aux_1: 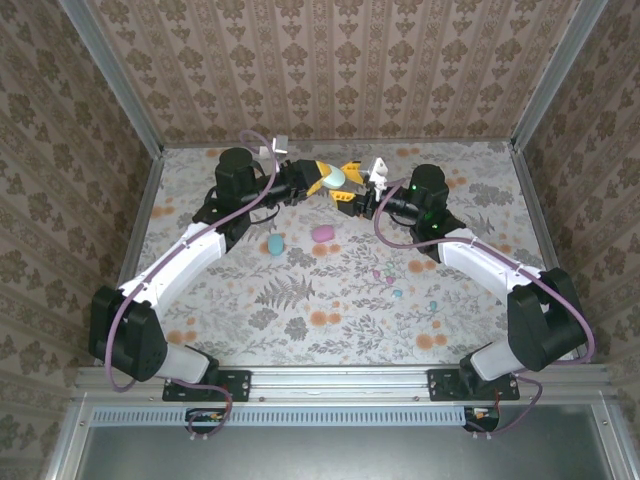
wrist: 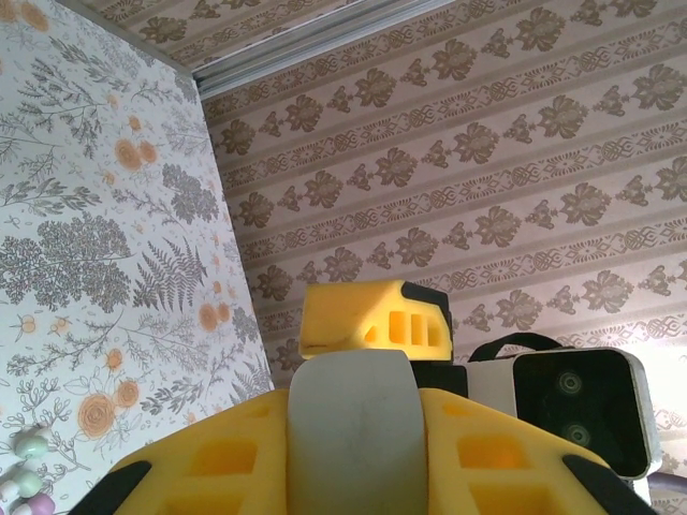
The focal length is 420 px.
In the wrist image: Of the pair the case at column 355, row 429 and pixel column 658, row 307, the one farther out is pixel column 658, row 307.
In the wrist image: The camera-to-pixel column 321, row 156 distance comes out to 746 millimeters.
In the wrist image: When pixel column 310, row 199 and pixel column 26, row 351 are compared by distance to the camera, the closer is pixel column 26, row 351.
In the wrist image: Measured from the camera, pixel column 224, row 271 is 665 millimeters away.
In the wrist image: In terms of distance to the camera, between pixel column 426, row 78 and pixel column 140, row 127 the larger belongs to pixel column 426, row 78.
